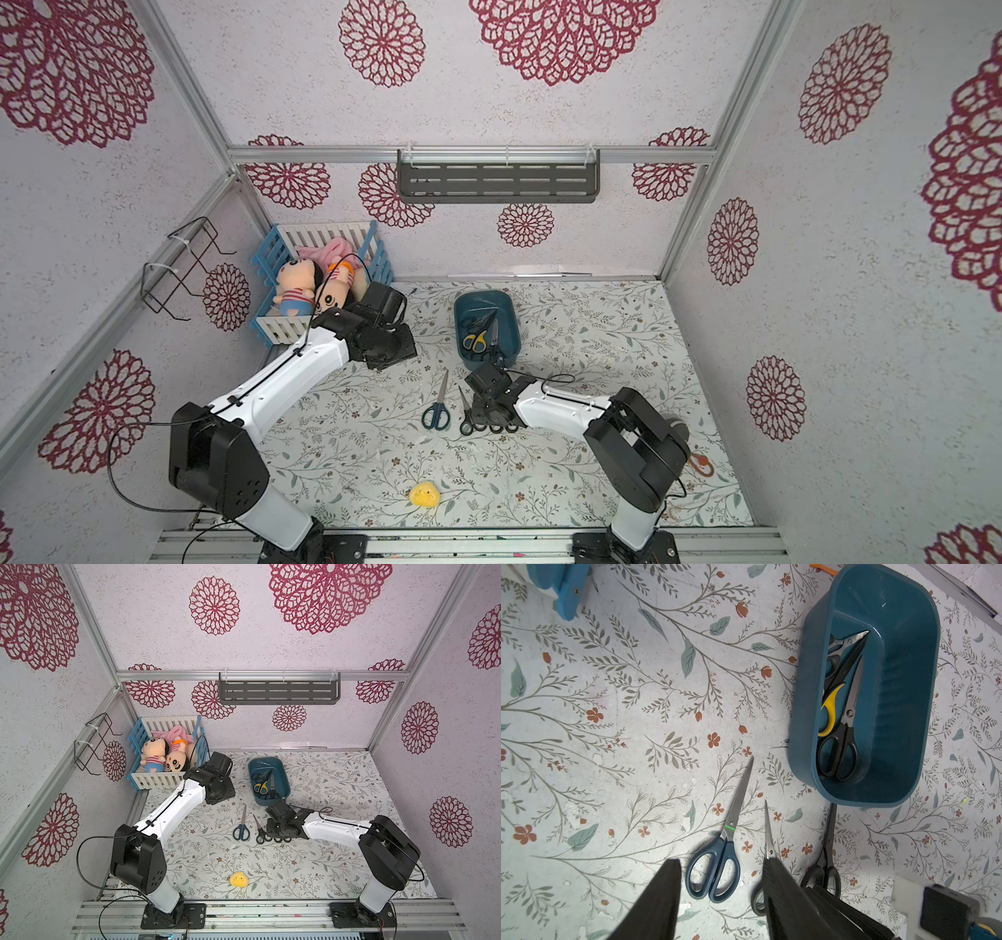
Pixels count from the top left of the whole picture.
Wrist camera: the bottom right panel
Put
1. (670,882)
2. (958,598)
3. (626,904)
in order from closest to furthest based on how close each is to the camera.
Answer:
1. (670,882)
2. (626,904)
3. (958,598)

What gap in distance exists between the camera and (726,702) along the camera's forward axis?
238 millimetres

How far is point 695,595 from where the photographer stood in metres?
0.218

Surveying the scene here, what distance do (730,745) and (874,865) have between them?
281 millimetres

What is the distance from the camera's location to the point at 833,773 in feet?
0.943

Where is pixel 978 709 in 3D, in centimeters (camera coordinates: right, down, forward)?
(38.2, -6.7, 39.7)

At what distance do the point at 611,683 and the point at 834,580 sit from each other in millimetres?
245

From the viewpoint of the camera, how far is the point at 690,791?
0.230 metres

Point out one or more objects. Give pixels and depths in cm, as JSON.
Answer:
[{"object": "dark teal storage box", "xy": [902, 694], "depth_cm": 30.3}]

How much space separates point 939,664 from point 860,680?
152 millimetres

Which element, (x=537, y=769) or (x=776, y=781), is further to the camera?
(x=776, y=781)

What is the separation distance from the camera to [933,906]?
0.185 m

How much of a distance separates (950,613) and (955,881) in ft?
1.359

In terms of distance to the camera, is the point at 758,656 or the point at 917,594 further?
the point at 917,594

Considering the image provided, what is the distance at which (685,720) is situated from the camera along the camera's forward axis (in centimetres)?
22.3

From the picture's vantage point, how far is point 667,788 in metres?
0.220

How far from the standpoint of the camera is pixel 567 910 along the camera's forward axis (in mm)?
193

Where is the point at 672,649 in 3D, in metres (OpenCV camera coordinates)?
(-0.084, -0.101, 0.213)
